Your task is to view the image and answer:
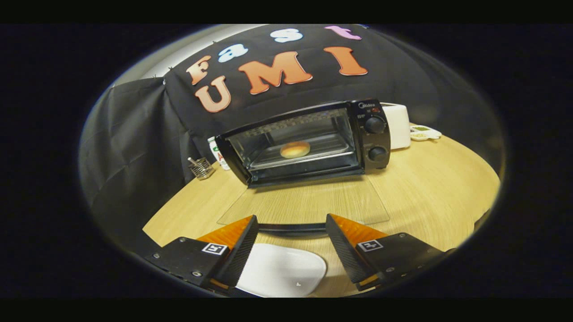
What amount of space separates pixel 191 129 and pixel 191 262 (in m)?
1.086

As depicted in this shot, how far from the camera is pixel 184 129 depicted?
2.314ft

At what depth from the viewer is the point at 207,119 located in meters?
0.758

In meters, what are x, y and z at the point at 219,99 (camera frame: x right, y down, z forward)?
(-0.450, -0.642, 0.682)

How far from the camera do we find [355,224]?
0.344 feet

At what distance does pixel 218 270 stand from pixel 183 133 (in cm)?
110.1

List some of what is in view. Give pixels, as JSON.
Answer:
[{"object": "glass door", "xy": [304, 203]}, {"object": "wooden table", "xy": [429, 188]}, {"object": "toaster oven", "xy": [304, 141]}]

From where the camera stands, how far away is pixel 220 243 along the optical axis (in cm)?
8.7

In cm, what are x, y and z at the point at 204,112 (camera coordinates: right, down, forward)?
(-59.0, -57.0, 71.7)

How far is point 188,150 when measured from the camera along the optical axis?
0.777m

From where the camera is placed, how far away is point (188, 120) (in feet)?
2.258

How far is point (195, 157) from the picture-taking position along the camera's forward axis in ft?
2.763

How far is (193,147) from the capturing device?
2.657 feet

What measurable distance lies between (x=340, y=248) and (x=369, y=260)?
41 mm
